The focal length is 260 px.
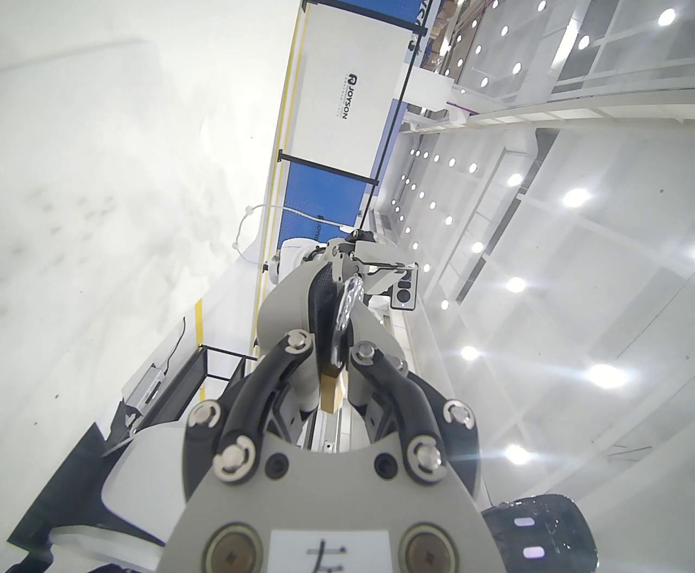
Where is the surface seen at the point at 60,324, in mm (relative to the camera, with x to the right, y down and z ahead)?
(-233, 31, 203)

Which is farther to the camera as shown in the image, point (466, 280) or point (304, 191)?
point (466, 280)

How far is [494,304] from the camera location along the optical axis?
7.599m

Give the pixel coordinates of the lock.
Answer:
(329,394)

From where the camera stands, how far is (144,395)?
4.848 feet

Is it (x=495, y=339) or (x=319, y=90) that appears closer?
(x=319, y=90)

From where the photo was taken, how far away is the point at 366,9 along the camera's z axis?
7.097ft

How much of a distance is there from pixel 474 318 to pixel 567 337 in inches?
105.78

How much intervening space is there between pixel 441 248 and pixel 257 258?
8.532 meters

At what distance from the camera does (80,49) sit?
14.8 cm

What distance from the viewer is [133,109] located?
0.690ft

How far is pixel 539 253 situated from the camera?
6.561 meters

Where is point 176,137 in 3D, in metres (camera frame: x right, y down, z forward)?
(-0.179, -0.167, 0.278)

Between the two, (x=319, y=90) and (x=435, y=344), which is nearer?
(x=319, y=90)

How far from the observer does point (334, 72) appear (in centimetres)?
245.2

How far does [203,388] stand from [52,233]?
2.994 metres

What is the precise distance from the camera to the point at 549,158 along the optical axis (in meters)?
6.591

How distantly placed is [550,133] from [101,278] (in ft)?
32.229
